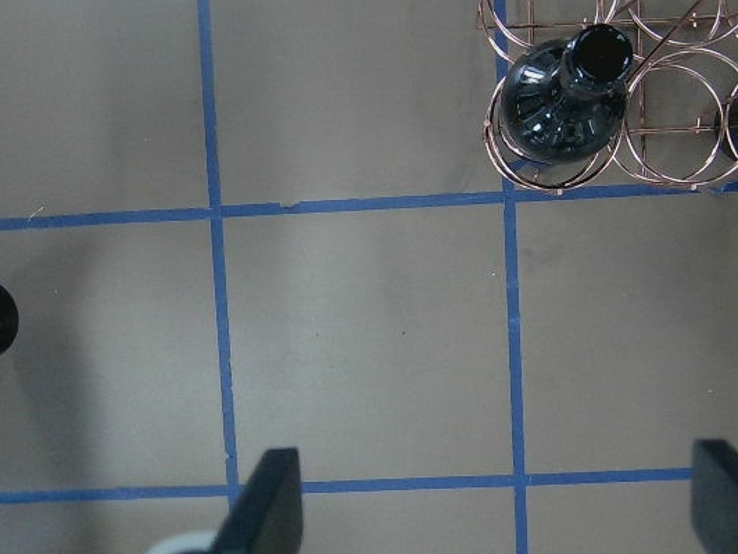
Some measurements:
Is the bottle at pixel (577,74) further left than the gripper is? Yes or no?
No.
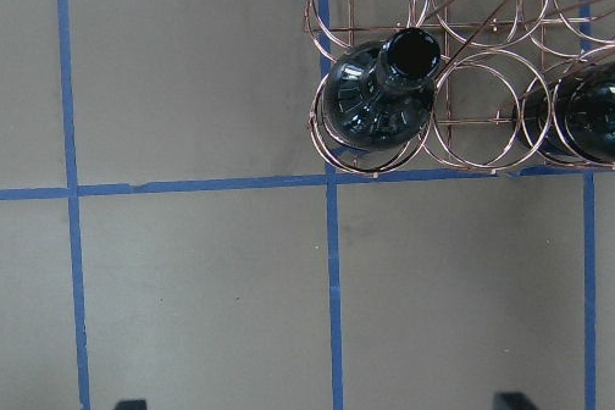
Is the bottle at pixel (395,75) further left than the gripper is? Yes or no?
No.
